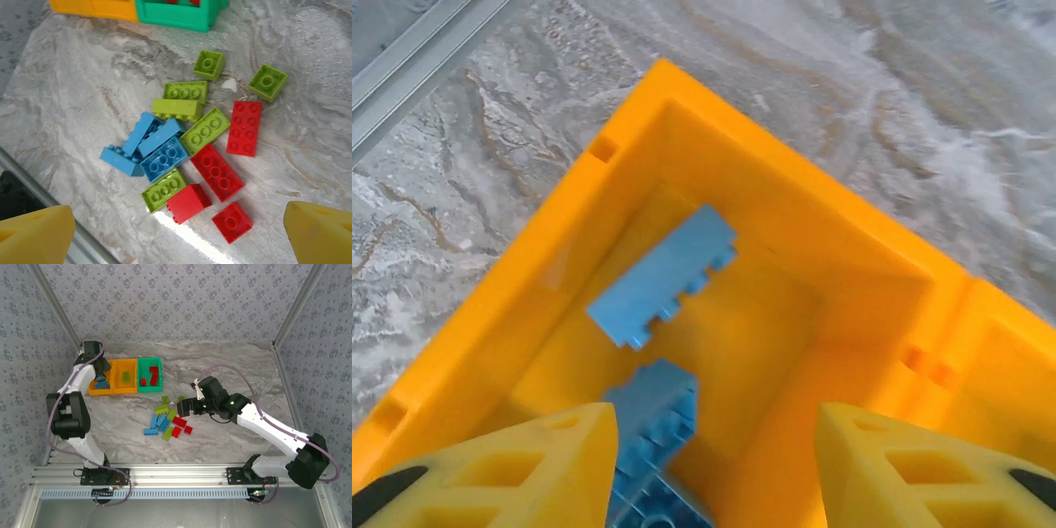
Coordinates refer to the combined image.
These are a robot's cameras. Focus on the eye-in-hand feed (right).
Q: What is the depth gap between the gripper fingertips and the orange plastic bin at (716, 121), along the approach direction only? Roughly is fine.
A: approximately 3 in
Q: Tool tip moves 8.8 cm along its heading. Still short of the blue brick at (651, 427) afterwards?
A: no
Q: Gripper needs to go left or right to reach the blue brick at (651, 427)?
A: left
